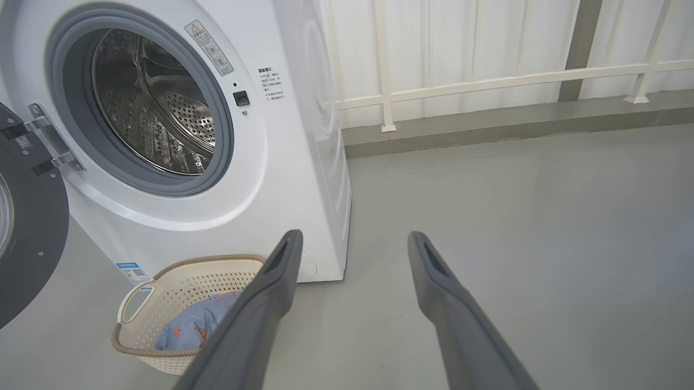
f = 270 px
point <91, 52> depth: 0.44 m.
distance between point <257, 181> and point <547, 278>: 0.63 m.
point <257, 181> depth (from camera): 0.50 m.
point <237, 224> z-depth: 0.55 m.
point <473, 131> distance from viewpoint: 1.14 m.
